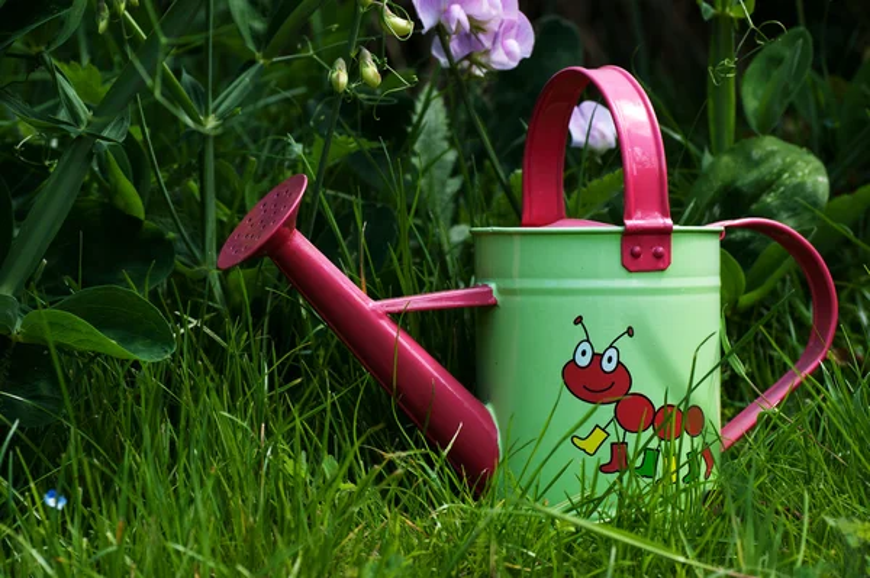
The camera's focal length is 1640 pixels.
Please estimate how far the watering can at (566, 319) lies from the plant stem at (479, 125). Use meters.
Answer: 0.147
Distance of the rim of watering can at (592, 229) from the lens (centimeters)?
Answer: 75.3
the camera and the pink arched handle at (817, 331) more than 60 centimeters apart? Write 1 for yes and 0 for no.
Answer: 1
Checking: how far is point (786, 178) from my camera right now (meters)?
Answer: 0.941
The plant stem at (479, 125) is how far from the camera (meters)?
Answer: 0.864
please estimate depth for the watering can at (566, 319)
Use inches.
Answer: 30.0
